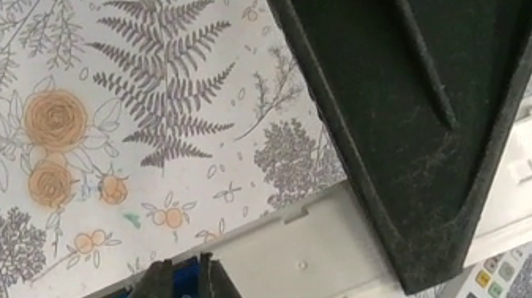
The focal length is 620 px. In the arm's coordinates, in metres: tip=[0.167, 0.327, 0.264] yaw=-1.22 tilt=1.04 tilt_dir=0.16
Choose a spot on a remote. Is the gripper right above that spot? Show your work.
Remote: pixel (318, 259)
Where the gripper would land: (185, 274)
Error right in the picture ≈ 0.028 m
Error up in the picture ≈ 0.003 m
Picture right, in the arm's axes = (cos(yaw), sin(yaw)) = (cos(-1.22), sin(-1.22)) = (0.344, -0.939)
Picture up, in the arm's axes = (-sin(yaw), cos(yaw)) = (0.939, 0.344)
Move = error right × picture right + error up × picture up = 0.028 × (0.344, -0.939) + 0.003 × (0.939, 0.344) = (0.012, -0.025) m
Target = tip + move = (0.167, 0.327) + (0.012, -0.025) = (0.179, 0.302) m
Distance to move = √(0.012² + (-0.025)²) = 0.028 m
Lined up (within 0.02 m)? 0.028 ≥ 0.02, so no
